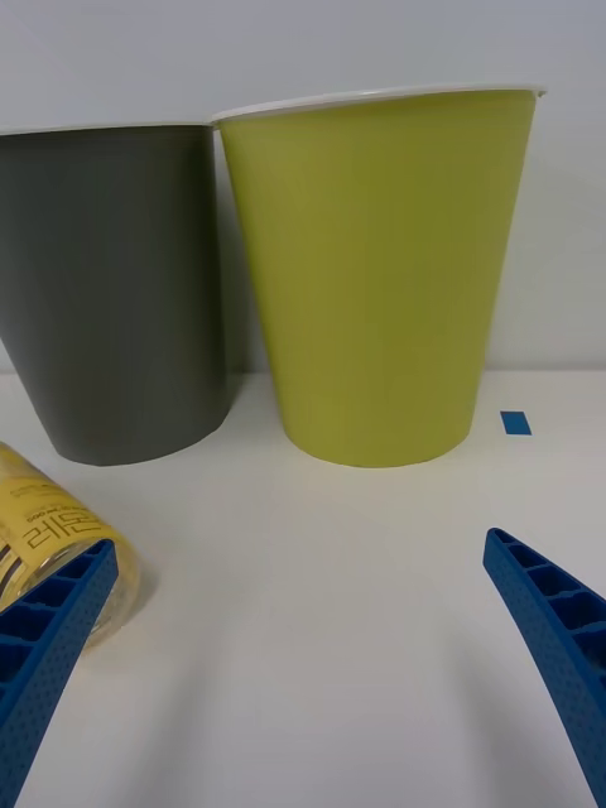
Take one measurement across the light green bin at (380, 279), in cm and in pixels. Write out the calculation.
Physical span ≈ 23.0 cm
Edge pixels: (376, 95), (427, 459)
Apparent span = √((427 - 376)² + (459 - 95)²) = 368 px
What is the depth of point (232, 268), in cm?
45.5
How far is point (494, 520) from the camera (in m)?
0.298
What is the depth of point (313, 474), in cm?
35.5
